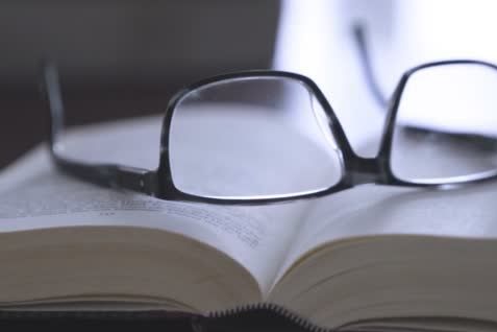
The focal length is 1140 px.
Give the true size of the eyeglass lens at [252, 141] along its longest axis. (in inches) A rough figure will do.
I'd say 2 inches.
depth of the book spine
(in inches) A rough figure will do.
I'd say 12 inches.
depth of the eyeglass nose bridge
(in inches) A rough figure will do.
14 inches from the camera.
